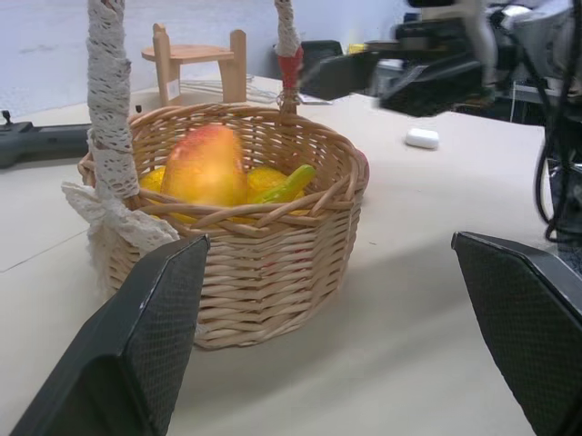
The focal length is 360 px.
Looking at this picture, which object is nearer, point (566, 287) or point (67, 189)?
point (566, 287)

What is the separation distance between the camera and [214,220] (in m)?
0.186

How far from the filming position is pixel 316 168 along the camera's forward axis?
1.140 feet

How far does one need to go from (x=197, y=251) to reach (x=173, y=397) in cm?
3.6

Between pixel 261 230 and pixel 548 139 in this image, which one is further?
pixel 548 139

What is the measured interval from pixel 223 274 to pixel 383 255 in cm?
17.6

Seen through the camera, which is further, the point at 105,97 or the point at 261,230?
the point at 261,230

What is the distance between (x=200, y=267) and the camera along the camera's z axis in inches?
3.73

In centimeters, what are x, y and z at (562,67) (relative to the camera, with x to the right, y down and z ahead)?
(19.4, -11.0, 25.4)

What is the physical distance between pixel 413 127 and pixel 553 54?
0.407 meters

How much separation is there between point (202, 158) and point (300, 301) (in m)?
0.128

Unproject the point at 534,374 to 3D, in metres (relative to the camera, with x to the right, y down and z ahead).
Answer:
(0.046, 0.029, 0.068)

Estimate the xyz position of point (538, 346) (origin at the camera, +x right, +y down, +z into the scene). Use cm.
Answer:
(4.6, 2.4, 6.7)

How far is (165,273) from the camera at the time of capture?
0.235 feet

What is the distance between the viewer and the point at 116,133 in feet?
0.525

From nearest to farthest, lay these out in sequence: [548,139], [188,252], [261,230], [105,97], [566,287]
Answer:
[566,287], [188,252], [105,97], [261,230], [548,139]

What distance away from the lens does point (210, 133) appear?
0.977ft

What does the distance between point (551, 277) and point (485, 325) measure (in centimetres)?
2.4

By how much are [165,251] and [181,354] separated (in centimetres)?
2.3

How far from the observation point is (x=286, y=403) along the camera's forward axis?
0.690ft

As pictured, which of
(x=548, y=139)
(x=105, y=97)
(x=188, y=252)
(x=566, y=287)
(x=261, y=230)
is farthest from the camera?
(x=548, y=139)

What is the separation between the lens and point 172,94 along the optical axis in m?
0.641

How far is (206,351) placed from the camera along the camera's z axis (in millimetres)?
236
